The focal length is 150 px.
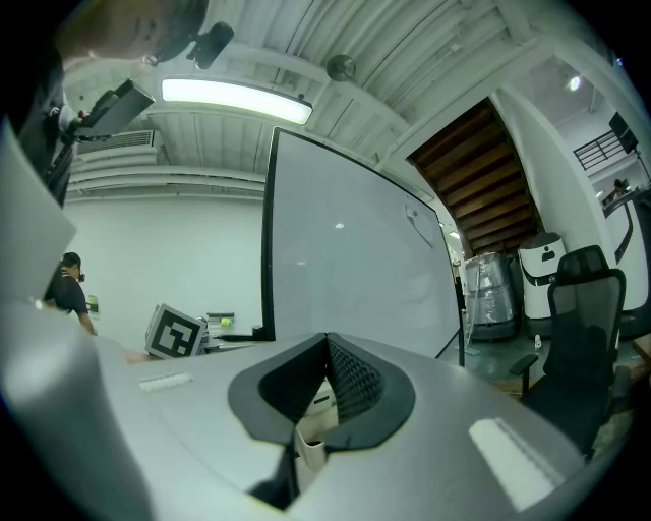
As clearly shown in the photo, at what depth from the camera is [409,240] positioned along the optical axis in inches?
25.28

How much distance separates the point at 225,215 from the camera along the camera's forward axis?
5.772ft

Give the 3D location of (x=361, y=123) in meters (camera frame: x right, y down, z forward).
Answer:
(0.376, -1.464, 1.330)

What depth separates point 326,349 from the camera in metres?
0.097

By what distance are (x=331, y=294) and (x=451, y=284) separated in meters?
0.934

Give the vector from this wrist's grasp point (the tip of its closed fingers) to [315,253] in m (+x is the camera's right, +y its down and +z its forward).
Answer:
(-0.020, -0.064, 0.267)

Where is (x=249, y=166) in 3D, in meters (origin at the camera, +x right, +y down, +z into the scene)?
(-1.009, -1.204, 1.709)

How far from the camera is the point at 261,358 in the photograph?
0.066 metres

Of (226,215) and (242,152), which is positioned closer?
(242,152)

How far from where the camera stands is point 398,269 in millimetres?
540

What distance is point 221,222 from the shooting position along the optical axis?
171.5cm

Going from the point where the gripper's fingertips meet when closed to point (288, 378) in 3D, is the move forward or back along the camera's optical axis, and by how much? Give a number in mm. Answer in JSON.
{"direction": "back", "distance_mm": 41}

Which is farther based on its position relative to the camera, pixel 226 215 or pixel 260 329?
pixel 226 215

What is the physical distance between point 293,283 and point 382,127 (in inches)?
77.88

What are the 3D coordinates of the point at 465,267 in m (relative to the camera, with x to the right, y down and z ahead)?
(1.797, 0.114, 1.596)

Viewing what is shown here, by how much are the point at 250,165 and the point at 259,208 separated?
0.590 m

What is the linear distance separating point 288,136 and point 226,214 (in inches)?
70.94

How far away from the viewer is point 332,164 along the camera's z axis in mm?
500

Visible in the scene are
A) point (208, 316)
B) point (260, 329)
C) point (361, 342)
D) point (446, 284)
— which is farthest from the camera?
point (208, 316)

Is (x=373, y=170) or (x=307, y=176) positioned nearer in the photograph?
(x=307, y=176)

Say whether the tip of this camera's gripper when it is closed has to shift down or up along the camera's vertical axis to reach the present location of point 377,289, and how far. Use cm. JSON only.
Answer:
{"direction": "down", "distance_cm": 4.4}

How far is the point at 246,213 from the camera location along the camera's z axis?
6.243ft

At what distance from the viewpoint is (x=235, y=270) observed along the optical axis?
1672 millimetres

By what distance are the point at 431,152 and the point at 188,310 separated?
331.3 centimetres

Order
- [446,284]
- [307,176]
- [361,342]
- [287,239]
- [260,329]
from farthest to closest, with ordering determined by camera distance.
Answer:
[446,284], [307,176], [287,239], [260,329], [361,342]

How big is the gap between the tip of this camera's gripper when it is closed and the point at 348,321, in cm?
29.5

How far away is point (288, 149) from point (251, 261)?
164.0cm
